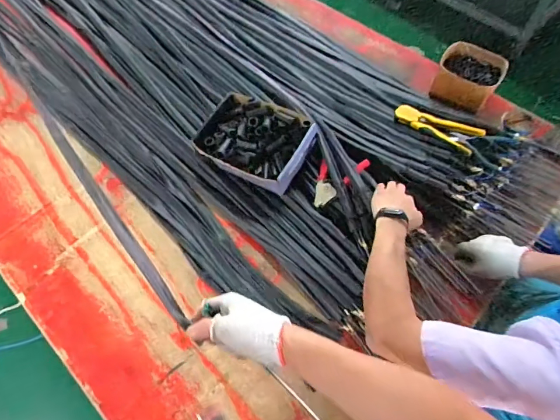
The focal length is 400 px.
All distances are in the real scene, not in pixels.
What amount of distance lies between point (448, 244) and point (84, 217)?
0.857 metres

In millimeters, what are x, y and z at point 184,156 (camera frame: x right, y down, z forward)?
(-252, -140, 1038)

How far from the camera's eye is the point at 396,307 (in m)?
0.655

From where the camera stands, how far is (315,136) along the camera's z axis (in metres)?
0.962

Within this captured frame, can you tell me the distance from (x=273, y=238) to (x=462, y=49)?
2.432 feet

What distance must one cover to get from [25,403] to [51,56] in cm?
122.3

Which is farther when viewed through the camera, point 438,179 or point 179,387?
point 438,179

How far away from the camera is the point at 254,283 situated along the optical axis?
2.818 feet

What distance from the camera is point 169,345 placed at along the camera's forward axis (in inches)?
32.37

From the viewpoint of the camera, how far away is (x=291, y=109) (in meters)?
1.017

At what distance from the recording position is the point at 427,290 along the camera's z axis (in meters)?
0.805

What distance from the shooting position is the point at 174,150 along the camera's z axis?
1.052 metres

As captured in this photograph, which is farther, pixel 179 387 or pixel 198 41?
pixel 198 41

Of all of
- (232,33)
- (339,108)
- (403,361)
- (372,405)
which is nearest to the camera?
(372,405)

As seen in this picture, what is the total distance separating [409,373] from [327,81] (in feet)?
2.675

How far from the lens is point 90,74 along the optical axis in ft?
3.924

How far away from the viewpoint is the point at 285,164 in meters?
0.941

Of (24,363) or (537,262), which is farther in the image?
(24,363)

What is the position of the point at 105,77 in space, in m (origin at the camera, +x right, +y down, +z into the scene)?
(-0.525, -0.398, 1.180)

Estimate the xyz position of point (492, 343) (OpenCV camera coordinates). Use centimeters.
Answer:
(27.3, 17.2, 53.3)

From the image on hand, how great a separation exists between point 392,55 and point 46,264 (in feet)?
3.630

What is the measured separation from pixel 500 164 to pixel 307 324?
1.799 feet

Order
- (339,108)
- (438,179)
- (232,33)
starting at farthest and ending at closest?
(232,33)
(339,108)
(438,179)
